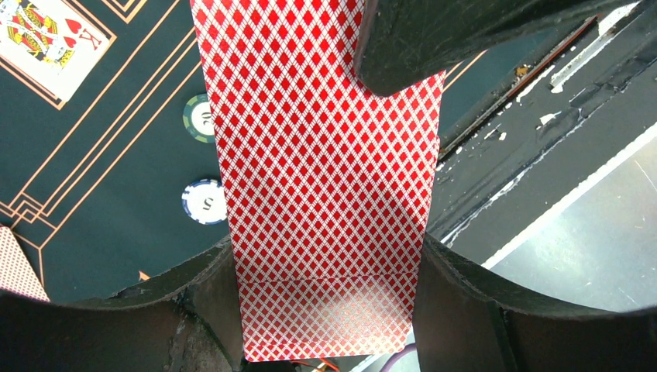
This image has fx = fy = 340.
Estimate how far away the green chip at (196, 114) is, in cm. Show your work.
Real size ≈ 3.6 cm
Opposite edges: (193, 97), (201, 141)
Size in the image = sqrt((201 - 193)^2 + (141 - 97)^2) = 45 px
Distance from the camera = focal length * real size / size in the image = 340 * 3.6 / 45 = 27.2 cm
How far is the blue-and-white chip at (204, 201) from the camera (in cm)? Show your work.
Real size ≈ 4.1 cm
Opposite edges: (204, 179), (204, 224)
Size in the image = 224 - 179 = 45 px
Distance from the camera = focal length * real size / size in the image = 340 * 4.1 / 45 = 31.0 cm
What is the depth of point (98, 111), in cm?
27.2
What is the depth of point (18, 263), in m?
0.304
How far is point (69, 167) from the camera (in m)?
0.284
